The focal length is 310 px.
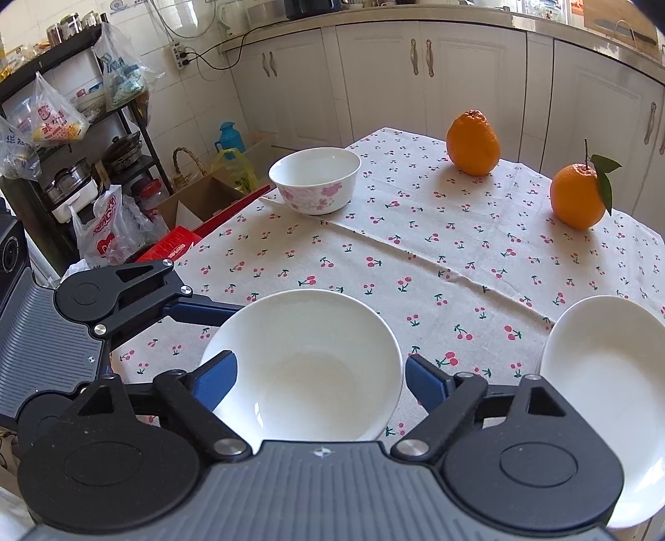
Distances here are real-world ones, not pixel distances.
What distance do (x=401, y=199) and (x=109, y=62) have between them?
1.249 meters

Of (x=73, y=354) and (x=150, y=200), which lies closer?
(x=73, y=354)

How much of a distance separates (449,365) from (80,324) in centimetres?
24.9

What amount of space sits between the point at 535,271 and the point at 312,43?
4.357 feet

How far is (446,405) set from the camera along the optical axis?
7.3cm

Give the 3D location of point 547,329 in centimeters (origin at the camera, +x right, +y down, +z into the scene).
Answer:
(19.7, 3.8, 21.9)

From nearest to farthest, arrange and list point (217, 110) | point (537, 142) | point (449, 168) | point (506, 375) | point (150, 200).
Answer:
1. point (506, 375)
2. point (449, 168)
3. point (537, 142)
4. point (150, 200)
5. point (217, 110)

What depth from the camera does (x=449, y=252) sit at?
0.983ft

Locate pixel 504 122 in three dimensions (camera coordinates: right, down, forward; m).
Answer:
(0.601, -0.543, 0.791)

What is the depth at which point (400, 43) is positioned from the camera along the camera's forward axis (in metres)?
0.828

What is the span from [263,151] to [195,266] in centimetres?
153.3

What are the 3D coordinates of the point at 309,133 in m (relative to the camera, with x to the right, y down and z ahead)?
(-0.073, -0.796, 1.483)

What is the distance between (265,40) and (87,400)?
1687 millimetres

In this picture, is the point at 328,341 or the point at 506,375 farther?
the point at 506,375

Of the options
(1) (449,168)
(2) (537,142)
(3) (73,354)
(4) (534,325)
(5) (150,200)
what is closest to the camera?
(3) (73,354)

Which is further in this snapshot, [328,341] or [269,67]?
[269,67]

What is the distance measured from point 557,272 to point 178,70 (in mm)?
1860

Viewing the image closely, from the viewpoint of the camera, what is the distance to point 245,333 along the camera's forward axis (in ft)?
0.578

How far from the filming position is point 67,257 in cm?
104.8

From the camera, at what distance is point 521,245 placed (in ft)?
0.949

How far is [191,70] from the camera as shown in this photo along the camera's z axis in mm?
1310

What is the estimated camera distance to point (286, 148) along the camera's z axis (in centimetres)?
167.5

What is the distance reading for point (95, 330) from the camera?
132 mm
